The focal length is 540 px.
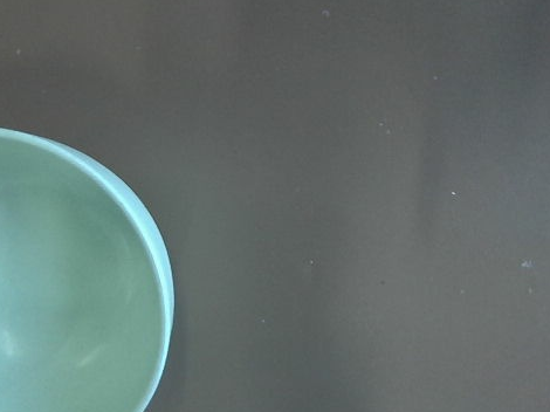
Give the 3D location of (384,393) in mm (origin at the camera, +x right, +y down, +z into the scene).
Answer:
(50, 85, 250)

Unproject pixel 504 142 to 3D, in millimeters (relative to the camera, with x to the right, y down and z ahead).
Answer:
(94, -26, 224)

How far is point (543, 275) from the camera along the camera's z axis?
233 mm

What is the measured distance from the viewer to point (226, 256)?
0.804 ft

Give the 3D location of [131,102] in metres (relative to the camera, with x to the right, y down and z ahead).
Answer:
(-0.063, -0.046, 0.235)

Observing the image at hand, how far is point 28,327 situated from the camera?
9.97 inches

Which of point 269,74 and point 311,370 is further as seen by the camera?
point 311,370

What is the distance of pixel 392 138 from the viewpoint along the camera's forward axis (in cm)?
22.8

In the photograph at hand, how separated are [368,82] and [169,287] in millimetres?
116

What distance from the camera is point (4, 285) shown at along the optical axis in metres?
0.250

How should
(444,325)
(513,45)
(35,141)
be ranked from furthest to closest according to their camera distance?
1. (444,325)
2. (513,45)
3. (35,141)

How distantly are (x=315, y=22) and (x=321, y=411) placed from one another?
174 millimetres

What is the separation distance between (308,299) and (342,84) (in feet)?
0.313

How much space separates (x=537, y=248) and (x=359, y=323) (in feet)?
0.267

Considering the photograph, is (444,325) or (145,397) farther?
(444,325)

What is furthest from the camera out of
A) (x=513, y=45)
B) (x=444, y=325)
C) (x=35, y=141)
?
(x=444, y=325)

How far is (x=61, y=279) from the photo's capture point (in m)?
0.251

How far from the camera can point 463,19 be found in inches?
8.52

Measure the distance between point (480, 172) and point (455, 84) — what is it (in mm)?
38

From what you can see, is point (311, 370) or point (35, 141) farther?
point (311, 370)

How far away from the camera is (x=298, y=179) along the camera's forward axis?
0.235m

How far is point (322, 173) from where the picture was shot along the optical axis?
9.20 inches

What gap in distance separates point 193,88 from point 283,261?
0.282 ft
